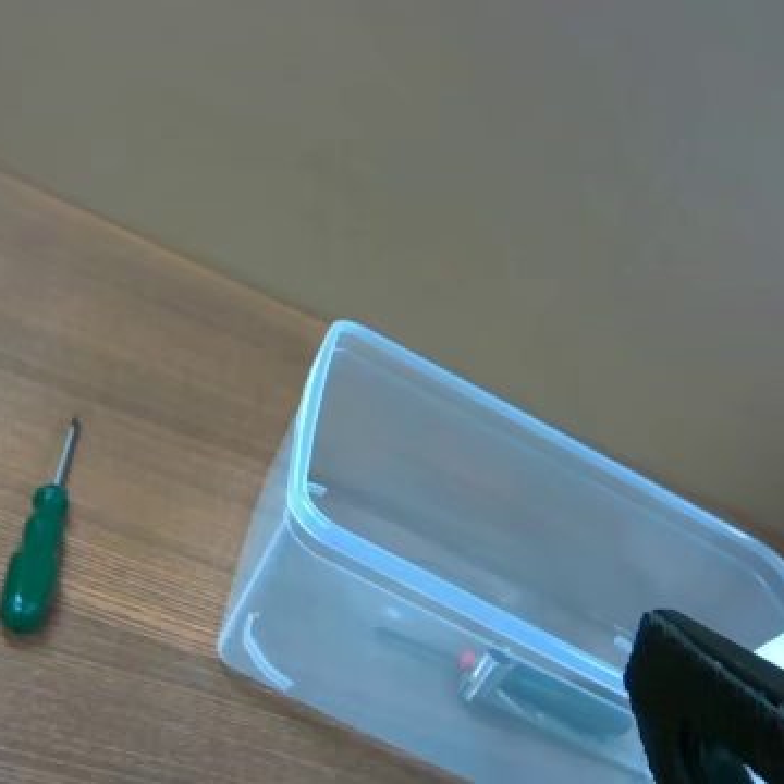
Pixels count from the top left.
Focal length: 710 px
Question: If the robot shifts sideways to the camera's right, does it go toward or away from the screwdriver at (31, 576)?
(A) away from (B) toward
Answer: A

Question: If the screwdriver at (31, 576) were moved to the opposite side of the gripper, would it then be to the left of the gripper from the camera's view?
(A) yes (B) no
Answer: B

